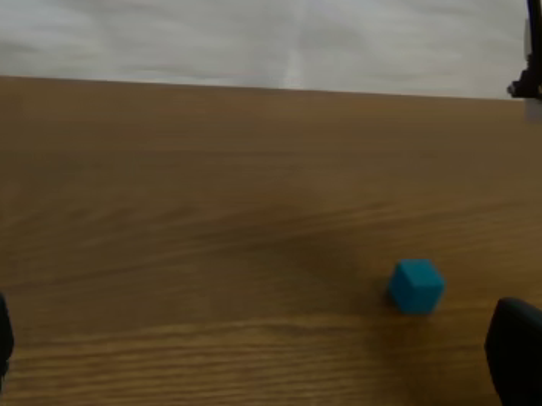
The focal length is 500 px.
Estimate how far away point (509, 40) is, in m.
0.738
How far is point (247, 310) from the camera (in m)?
0.336
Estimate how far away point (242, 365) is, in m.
0.298
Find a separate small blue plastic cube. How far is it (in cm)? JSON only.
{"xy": [415, 281], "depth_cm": 34.8}
